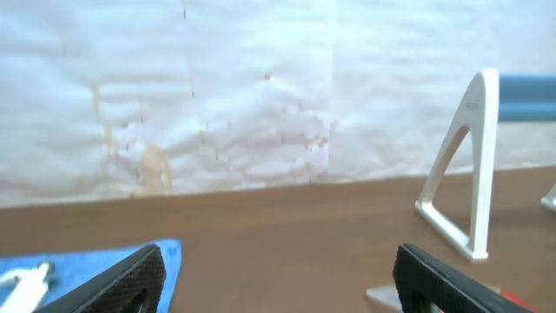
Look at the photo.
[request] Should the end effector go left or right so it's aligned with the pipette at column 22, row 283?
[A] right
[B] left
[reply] B
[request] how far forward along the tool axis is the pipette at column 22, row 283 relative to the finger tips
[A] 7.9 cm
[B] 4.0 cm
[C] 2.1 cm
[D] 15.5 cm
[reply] D
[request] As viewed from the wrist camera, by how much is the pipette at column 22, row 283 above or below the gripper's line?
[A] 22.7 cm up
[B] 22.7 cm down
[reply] B
